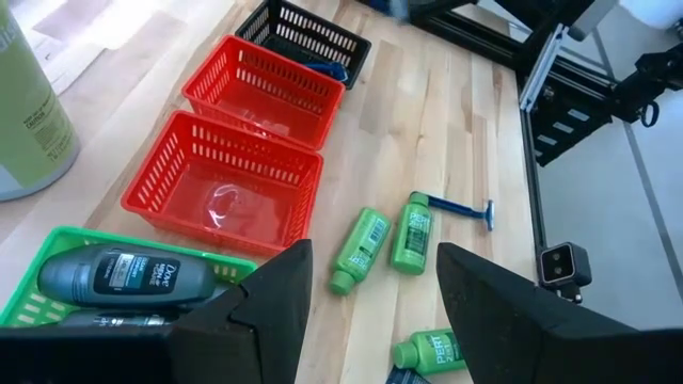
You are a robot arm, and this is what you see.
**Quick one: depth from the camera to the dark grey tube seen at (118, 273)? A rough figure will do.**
24 cm

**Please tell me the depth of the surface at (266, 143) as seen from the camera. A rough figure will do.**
35 cm

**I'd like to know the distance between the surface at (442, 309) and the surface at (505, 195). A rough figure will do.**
21 cm

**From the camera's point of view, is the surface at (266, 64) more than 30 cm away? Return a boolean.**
true

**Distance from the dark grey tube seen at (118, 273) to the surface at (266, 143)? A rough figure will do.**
17 cm

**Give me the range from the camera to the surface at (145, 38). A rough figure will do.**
43 cm

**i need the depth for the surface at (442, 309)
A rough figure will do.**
37 cm

